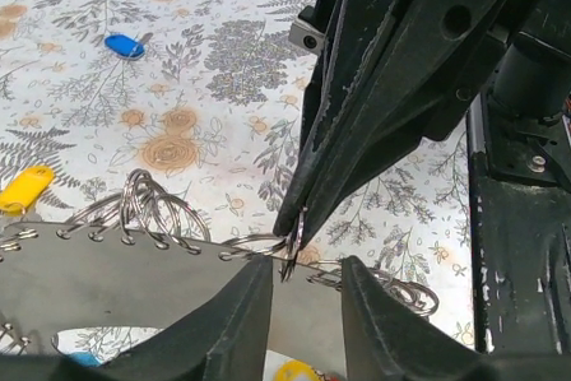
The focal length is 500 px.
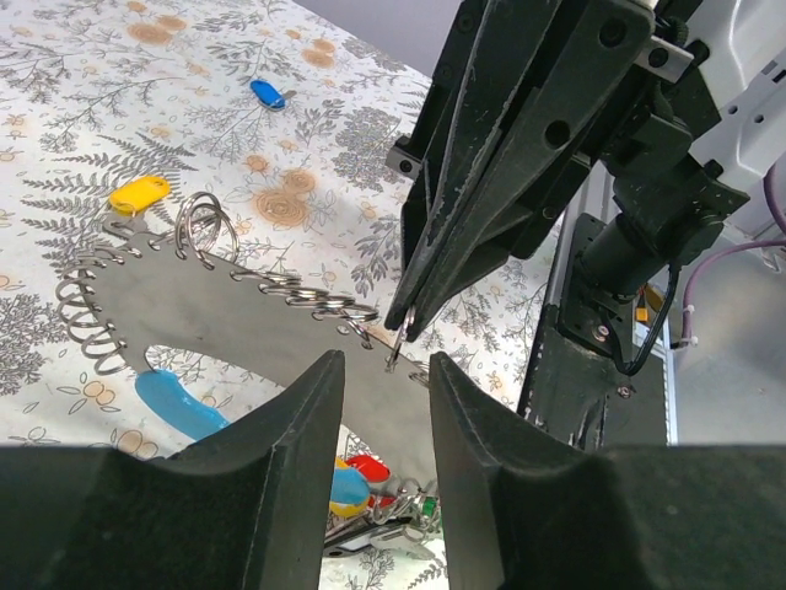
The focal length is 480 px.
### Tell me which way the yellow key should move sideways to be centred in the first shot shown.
right

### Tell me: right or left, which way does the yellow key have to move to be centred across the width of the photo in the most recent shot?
right

